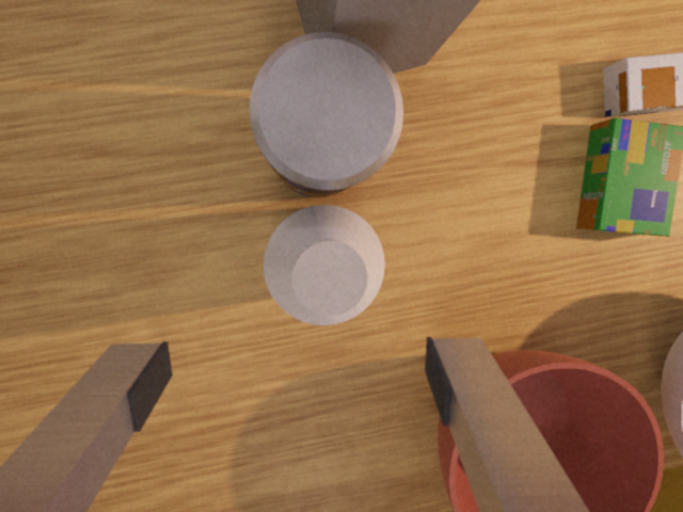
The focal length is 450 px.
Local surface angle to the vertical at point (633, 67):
88 deg
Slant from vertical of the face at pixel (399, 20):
0 deg
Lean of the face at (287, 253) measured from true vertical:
31 deg
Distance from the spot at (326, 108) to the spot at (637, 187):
23.7 cm
